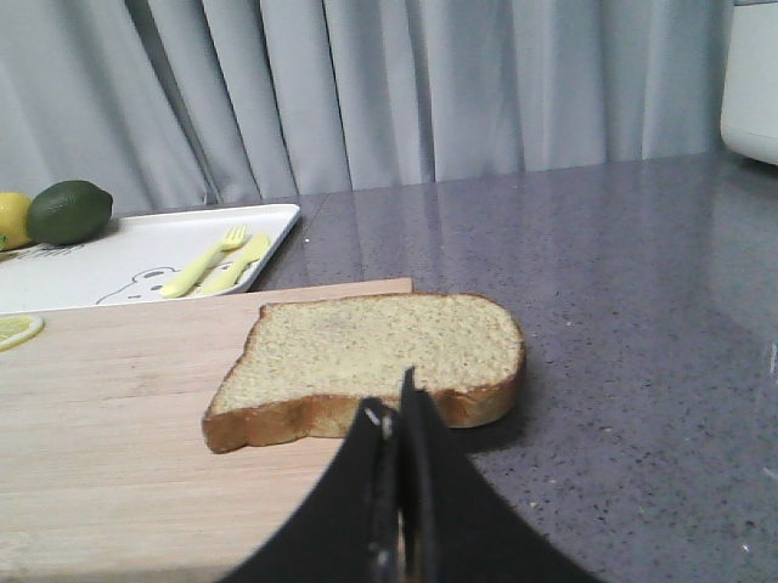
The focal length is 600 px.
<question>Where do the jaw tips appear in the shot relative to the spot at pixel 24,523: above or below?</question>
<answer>Above.</answer>
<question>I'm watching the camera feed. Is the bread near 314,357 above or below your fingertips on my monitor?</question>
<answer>Above.</answer>
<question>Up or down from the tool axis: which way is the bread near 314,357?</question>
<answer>Down.</answer>
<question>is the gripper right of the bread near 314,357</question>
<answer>Yes.</answer>
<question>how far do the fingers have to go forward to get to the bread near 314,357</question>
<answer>Approximately 6.3in.</answer>
